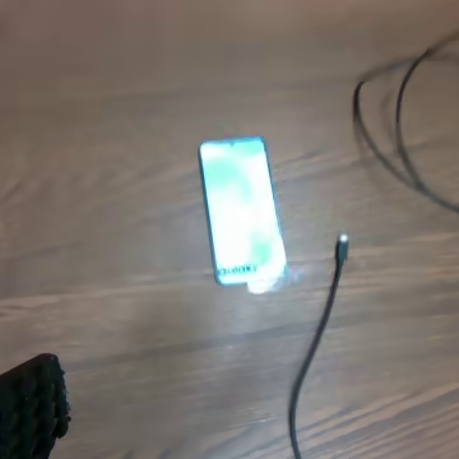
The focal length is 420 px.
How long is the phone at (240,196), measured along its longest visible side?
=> I'd put the phone at (240,196) at 16.0 cm.
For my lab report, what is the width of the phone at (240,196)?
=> Just about 7.2 cm.
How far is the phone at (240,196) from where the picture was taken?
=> Maybe 45.4 cm.
